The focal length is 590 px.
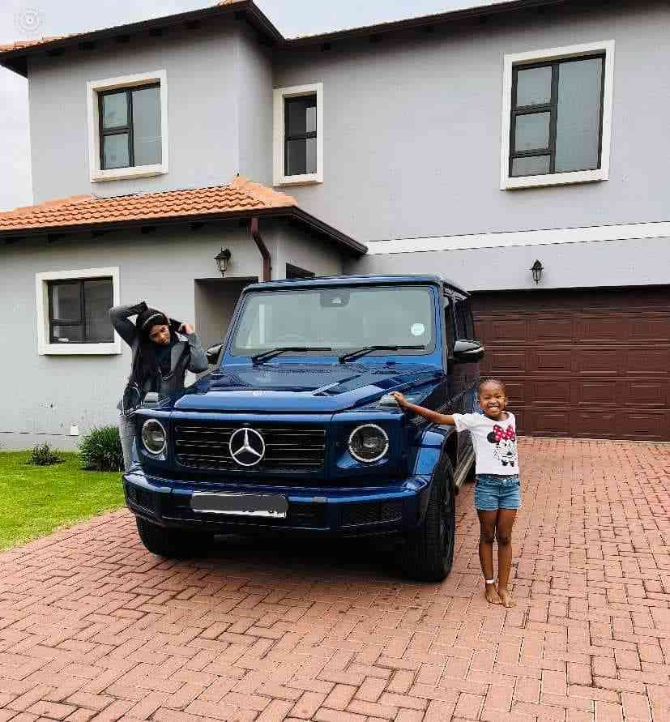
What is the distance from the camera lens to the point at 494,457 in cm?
361

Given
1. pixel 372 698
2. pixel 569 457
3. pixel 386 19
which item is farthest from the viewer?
pixel 386 19

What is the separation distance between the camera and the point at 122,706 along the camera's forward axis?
2.67m

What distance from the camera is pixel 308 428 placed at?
3359mm

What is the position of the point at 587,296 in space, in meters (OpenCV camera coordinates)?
(4.25, -1.09, 9.95)

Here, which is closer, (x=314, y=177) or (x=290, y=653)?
(x=290, y=653)

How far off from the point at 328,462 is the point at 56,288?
320 inches

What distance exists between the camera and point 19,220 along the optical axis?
966 cm

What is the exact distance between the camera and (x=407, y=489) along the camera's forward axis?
3.36 m

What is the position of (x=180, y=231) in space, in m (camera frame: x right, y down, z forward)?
(-2.32, -1.94, 8.87)

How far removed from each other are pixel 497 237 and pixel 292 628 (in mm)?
8249

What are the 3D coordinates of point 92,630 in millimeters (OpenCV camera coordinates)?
(-1393, 1552, 3400)

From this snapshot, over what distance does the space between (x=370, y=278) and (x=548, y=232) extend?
244 inches

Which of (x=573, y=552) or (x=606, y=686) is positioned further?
(x=573, y=552)

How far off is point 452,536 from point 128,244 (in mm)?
7097

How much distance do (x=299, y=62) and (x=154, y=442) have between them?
383 inches

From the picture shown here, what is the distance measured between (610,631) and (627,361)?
7.40m

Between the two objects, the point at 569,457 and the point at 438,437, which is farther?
the point at 569,457

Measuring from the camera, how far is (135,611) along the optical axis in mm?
3643

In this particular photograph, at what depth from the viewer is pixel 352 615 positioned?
354cm

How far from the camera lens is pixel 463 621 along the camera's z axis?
11.3 ft

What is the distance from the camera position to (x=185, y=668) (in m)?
2.98

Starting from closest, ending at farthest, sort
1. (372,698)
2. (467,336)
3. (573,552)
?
(372,698) < (573,552) < (467,336)
